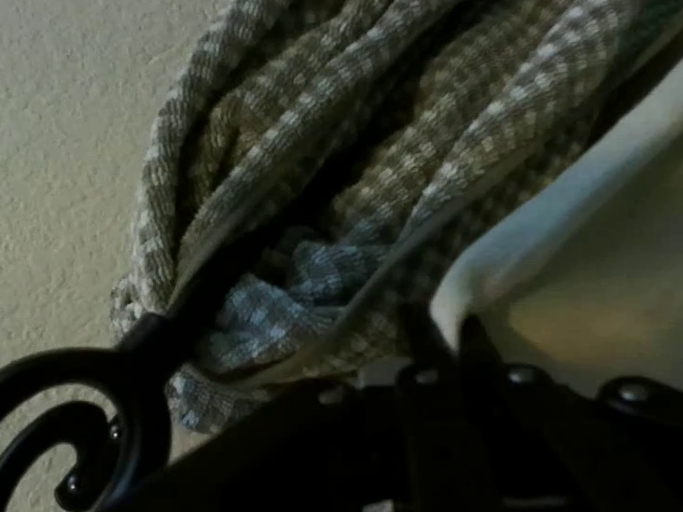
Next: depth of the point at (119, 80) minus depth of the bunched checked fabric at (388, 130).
54 millimeters
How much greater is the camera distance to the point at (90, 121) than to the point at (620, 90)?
41 millimeters
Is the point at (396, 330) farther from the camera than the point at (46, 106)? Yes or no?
no
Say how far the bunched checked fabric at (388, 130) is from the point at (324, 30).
44 millimeters
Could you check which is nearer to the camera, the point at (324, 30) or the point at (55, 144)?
the point at (324, 30)
